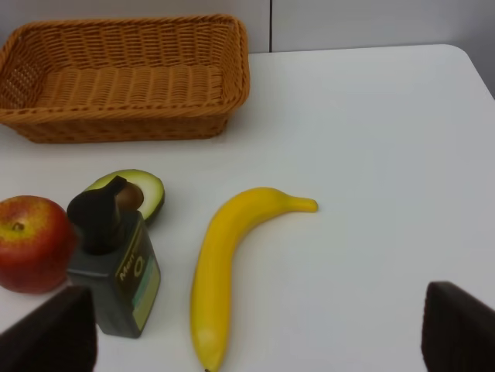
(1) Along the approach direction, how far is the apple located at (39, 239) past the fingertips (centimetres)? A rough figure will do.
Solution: approximately 24 cm
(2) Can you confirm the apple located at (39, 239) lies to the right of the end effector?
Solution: no
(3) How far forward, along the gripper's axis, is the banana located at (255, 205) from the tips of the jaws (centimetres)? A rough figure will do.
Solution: approximately 31 cm
